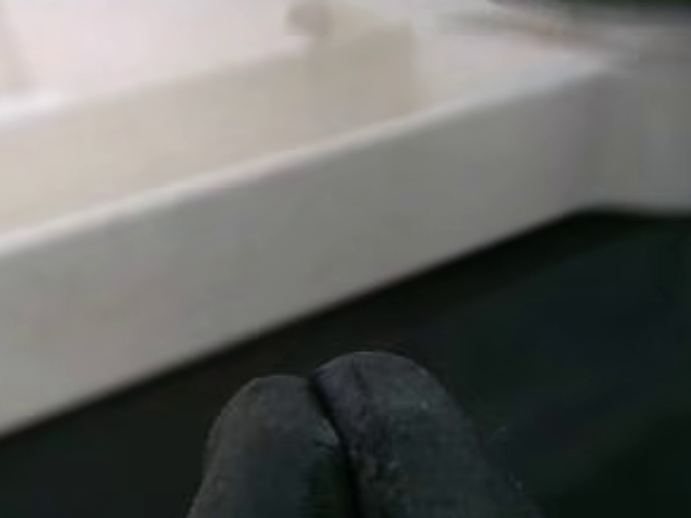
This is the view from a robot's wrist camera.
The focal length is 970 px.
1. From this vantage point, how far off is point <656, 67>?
22.3 cm.
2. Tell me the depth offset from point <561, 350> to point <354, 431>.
-11.7 cm.
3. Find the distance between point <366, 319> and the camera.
19.8 cm.
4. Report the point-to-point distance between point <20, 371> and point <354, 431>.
10.4 cm.
